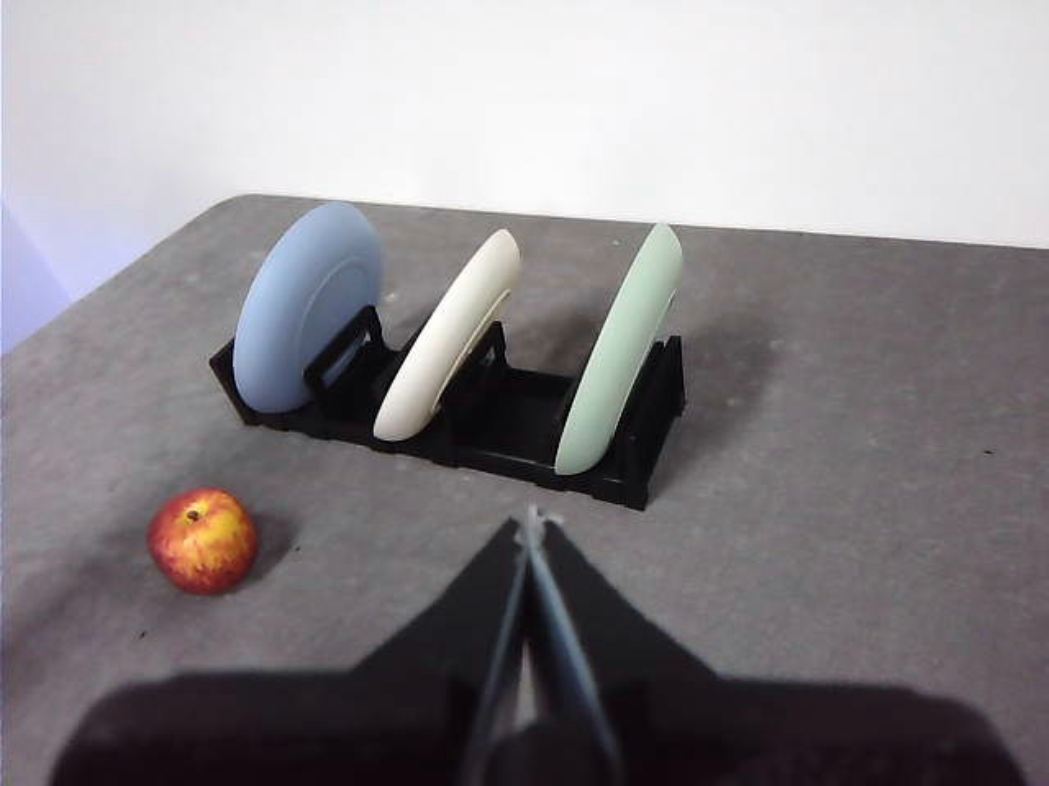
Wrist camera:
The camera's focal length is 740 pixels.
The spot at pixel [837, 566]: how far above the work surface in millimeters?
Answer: 0 mm
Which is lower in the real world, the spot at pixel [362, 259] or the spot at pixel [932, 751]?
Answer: The spot at pixel [362, 259]
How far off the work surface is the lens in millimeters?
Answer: 442 mm
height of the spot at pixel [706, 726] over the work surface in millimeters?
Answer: 396 mm
